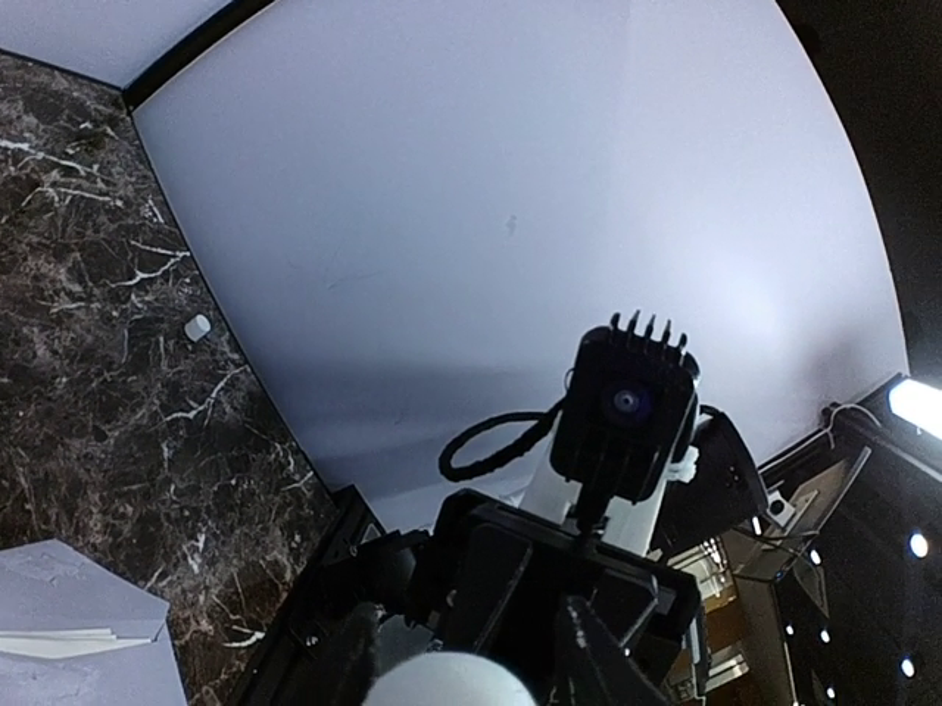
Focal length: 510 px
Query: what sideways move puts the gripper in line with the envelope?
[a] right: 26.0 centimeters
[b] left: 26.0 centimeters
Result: [b]
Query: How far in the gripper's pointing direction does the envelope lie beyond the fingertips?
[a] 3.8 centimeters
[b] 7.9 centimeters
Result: [b]
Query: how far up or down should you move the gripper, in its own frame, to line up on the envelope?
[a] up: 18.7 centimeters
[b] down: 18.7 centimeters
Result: [b]
